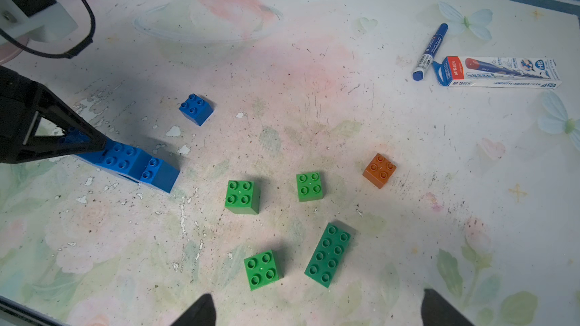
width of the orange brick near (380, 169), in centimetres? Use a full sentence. To grasp the orange brick near (380, 169), the gripper must open about 3.1 centimetres.
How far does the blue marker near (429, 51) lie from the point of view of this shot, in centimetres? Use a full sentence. The camera is separated from the blue marker near (429, 51) by 37.1 centimetres.
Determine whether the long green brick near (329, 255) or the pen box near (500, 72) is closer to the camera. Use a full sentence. Between the long green brick near (329, 255) and the pen box near (500, 72), the one more in the foreground is the long green brick.
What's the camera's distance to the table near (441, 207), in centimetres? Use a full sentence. From where the picture was taken, the table near (441, 207) is about 30.8 centimetres away.
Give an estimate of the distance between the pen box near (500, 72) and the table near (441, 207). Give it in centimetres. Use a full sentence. The vector from the pen box near (500, 72) to the table near (441, 207) has a length of 24.5 centimetres.
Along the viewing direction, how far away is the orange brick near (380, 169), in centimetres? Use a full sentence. Along the camera's viewing axis, the orange brick near (380, 169) is 30.4 centimetres out.
